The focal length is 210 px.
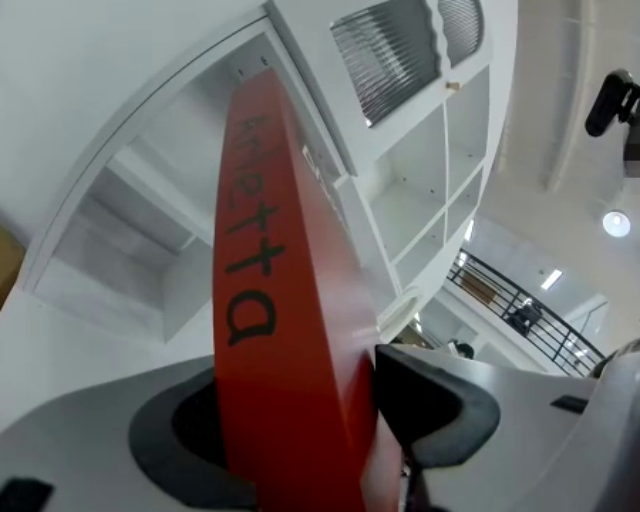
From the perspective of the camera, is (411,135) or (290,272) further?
(411,135)

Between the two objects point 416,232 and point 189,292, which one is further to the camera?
point 416,232

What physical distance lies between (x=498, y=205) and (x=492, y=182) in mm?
457

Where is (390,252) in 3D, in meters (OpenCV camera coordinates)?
(0.236, -0.011, 0.702)

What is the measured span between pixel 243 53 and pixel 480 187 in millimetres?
1034

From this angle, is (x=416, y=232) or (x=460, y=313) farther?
(x=460, y=313)

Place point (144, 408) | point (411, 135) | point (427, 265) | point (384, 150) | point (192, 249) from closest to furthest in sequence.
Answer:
point (144, 408)
point (384, 150)
point (192, 249)
point (411, 135)
point (427, 265)

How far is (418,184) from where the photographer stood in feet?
2.396

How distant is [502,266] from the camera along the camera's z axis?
3786 mm

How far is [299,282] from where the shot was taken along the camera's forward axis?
2.44 inches

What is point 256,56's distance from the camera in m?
0.229

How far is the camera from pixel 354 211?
0.509 m

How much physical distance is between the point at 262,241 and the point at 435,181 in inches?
29.29

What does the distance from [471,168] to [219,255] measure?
0.964 meters

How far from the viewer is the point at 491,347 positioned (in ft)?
11.026

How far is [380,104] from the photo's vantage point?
32.1 cm

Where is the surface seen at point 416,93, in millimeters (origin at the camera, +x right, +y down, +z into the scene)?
(190, -315, 336)

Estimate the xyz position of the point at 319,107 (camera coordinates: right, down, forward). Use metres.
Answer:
(0.000, -0.215, 0.271)

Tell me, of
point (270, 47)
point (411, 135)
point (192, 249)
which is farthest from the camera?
point (411, 135)

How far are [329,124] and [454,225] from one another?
35.14 inches

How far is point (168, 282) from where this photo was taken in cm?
46.2

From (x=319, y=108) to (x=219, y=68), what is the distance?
26.3cm

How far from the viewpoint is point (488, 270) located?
400.4 cm
